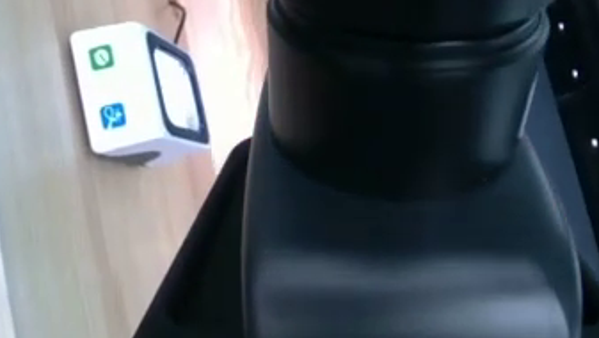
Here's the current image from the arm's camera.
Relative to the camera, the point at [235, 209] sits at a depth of 4 inches.
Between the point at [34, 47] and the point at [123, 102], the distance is 3 inches.
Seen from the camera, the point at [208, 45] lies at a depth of 34 inches.
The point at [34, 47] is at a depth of 16 inches.
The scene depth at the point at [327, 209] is 3 inches.
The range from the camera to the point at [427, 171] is 3 inches.
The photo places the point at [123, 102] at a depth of 17 inches.
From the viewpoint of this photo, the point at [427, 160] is 3 inches away.
